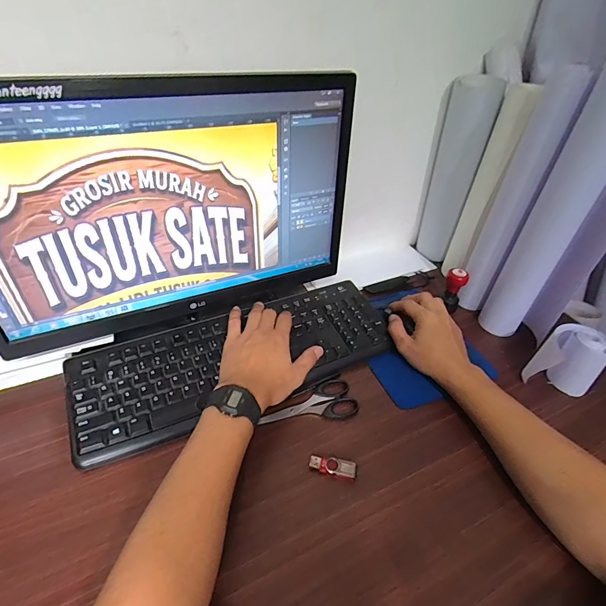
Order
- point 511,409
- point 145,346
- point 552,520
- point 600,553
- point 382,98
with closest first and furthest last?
point 600,553
point 552,520
point 511,409
point 145,346
point 382,98

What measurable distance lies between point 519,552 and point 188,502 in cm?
32.3

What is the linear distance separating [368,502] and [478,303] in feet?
1.313

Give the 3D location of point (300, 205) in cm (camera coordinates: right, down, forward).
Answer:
(-0.3, -12.8, 48.6)

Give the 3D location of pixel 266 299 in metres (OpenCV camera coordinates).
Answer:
(-0.061, -0.007, 0.619)

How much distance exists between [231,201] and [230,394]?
22.3cm

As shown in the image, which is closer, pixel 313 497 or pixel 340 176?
pixel 313 497

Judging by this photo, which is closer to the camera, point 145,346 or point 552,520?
point 552,520

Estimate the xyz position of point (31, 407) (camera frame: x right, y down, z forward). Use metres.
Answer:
(-0.342, 0.132, 0.465)

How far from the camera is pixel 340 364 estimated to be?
20.65 inches

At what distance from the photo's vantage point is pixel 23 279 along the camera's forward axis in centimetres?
38.2

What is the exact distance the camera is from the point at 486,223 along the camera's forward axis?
0.604 metres

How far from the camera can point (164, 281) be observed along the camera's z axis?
1.498 feet

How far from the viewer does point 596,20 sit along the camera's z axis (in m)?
0.478

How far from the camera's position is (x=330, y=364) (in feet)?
1.714

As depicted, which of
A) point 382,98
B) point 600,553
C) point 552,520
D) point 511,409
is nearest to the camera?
point 600,553

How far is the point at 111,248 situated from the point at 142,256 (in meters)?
0.033

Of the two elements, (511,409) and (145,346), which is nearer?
(511,409)

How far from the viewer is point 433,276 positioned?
73.6 centimetres

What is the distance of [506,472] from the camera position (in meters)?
0.427

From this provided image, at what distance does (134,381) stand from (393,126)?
24.83 inches

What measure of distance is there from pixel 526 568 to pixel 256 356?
33.7cm

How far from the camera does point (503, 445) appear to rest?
43.0cm
